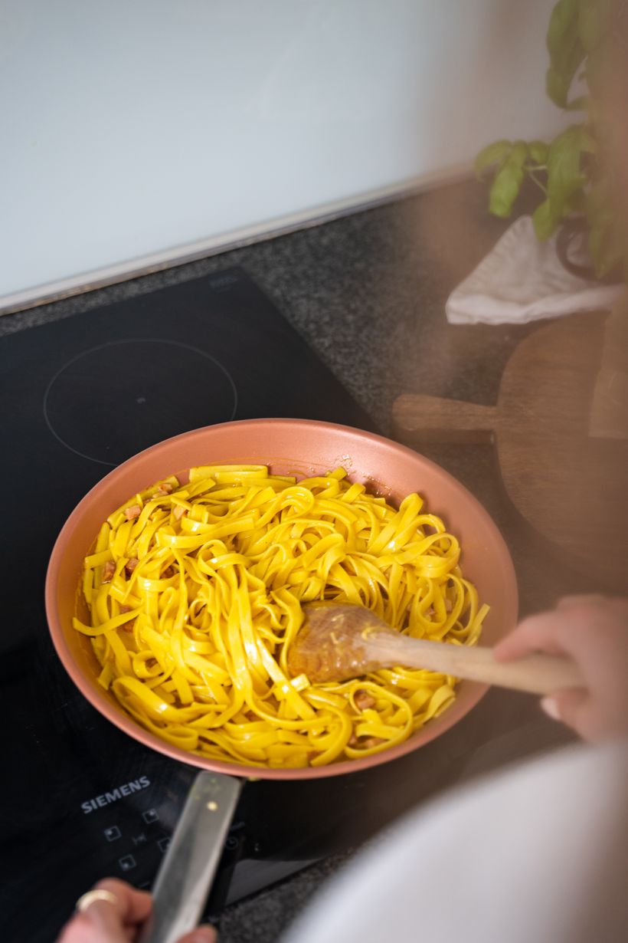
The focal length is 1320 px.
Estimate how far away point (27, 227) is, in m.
1.120
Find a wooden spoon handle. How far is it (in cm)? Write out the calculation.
Location: (475, 663)
Endpoints: (364, 642), (583, 681)
Span in the image = √((583 − 364)² + (681 − 642)²) = 222 px
True span ≈ 12.9 cm
Distance = focal length × true span ÷ span in the image = 1320 × 12.9 ÷ 222 = 76.7 cm
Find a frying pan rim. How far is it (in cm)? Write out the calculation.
Location: (245, 769)
Endpoints: (49, 629), (516, 602)
Span in the image = √((516 − 49)² + (629 − 602)²) = 468 px
True span ≈ 27.6 cm
Distance = focal length × true span ÷ span in the image = 1320 × 27.6 ÷ 468 = 77.8 cm
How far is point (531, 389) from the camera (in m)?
1.040
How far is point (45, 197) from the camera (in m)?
1.111
